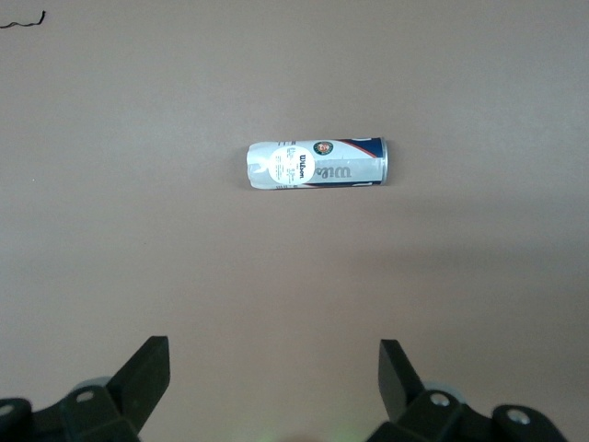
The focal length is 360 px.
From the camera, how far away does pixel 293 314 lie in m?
0.655

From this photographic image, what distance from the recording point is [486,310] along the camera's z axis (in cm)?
63.4

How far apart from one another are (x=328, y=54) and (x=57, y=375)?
0.792m

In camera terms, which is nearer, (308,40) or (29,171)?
(308,40)

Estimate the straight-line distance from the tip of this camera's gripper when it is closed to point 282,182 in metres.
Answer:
0.409

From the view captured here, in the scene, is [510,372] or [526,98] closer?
[526,98]

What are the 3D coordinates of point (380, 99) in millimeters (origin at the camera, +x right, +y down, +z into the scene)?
(136, -205, 583)

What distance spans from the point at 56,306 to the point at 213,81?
0.519m

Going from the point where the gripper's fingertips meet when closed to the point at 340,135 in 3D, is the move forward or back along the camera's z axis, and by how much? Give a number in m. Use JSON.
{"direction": "forward", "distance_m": 0.432}

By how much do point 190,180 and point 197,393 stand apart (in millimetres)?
414

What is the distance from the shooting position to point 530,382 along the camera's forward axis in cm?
65.2

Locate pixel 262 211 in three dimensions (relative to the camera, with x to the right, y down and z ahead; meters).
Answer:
(-0.061, -0.024, 0.625)

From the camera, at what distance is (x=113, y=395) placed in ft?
0.366

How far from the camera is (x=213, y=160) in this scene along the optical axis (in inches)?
24.21

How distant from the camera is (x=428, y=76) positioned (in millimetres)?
572

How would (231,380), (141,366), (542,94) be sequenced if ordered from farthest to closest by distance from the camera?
1. (231,380)
2. (542,94)
3. (141,366)

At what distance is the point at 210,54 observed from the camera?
585 mm

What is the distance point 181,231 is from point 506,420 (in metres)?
0.607

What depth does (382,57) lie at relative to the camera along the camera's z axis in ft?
1.874

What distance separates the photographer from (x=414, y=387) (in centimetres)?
11.6

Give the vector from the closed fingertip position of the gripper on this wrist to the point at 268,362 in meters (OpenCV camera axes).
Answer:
(-0.045, 0.198, 0.511)

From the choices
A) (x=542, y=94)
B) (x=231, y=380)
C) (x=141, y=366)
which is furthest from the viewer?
(x=231, y=380)

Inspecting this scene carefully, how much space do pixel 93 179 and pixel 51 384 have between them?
0.429 meters

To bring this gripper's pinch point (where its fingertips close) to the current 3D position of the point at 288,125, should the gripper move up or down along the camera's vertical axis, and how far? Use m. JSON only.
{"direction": "up", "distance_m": 0.229}

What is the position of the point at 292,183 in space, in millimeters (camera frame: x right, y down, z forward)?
(-8, -64, 554)

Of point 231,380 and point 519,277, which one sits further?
point 231,380

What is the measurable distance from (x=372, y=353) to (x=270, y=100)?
0.486 metres
